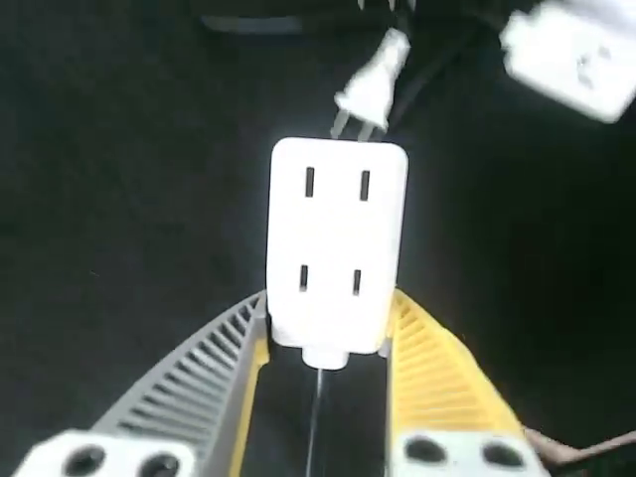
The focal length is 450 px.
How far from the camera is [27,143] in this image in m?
0.224

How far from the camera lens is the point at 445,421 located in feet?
0.256

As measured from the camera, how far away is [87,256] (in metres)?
0.243

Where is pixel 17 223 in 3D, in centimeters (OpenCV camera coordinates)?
(-15.2, -0.5, 23.8)

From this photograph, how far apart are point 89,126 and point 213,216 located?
0.236ft

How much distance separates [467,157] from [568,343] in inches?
4.69

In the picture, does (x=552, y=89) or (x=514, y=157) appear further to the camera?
(x=514, y=157)

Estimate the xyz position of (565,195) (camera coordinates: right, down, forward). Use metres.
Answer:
(0.124, -0.018, 0.218)

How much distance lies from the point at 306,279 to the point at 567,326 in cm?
19.5

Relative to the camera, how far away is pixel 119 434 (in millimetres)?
76

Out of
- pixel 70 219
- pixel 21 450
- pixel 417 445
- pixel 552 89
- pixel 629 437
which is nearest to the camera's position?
pixel 417 445

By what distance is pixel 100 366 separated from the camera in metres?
0.267

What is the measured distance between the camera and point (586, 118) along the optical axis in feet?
0.676

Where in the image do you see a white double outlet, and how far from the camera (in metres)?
(337, 239), 0.104 metres

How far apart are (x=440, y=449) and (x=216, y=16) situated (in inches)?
7.58

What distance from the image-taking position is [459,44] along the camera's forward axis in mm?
199

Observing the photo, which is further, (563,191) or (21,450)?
(21,450)

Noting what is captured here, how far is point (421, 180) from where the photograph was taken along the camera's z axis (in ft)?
0.720
